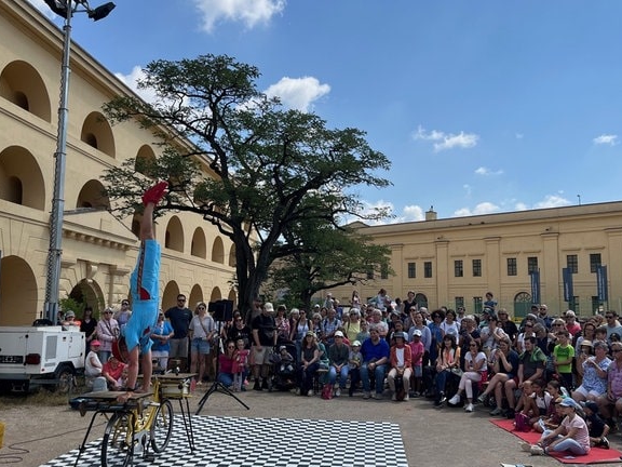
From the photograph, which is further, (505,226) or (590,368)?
(505,226)

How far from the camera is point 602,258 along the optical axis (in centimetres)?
4458

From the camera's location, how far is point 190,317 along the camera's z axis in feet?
44.6

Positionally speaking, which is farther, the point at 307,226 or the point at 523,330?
the point at 307,226

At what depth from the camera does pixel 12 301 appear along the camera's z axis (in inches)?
774

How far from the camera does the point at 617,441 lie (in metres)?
7.74

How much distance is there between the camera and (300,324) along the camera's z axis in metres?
13.2

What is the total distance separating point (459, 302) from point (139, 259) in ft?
157

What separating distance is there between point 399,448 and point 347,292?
163ft

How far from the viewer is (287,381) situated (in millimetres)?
12468

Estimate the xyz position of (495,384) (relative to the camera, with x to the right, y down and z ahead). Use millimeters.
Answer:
(3291, 2693, 10116)

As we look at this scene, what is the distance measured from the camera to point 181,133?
1937cm

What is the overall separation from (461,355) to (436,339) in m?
0.78

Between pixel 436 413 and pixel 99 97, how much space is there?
19750 millimetres

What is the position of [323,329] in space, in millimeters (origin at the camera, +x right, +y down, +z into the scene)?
(300, 2260, 13606)

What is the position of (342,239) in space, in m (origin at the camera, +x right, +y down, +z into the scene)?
(1.32, 0.25, 23.71)

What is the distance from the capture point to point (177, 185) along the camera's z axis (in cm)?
1898

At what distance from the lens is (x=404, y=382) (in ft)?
37.0

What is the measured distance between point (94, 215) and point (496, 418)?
56.3 feet

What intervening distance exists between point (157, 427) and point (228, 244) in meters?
33.1

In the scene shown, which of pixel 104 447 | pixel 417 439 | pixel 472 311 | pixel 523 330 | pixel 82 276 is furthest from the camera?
pixel 472 311

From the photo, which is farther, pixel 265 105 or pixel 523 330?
pixel 265 105

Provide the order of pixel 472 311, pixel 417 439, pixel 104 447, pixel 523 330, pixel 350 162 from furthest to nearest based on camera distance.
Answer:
pixel 472 311, pixel 350 162, pixel 523 330, pixel 417 439, pixel 104 447
